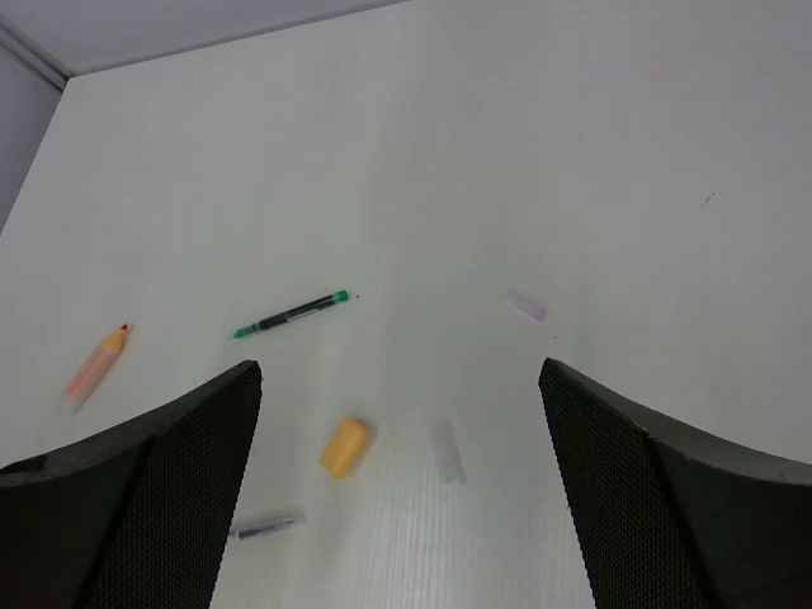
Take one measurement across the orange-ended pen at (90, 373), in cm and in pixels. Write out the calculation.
Actual size ≈ 10.1 cm
Opposite edges: (65, 408), (127, 325)
Size in pixels = sqrt((127 - 65)^2 + (408 - 325)^2) = 104 px
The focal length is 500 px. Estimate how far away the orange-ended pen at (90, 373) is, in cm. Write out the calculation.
Depth = focal length * actual size / size in pixels = 500 * 10.1 / 104 = 48.6 cm
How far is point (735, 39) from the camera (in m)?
0.403
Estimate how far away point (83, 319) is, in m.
0.538
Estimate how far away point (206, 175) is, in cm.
55.7
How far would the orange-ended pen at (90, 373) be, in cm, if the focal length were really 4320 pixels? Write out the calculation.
Depth = focal length * actual size / size in pixels = 4320 * 10.1 / 104 = 419.5 cm
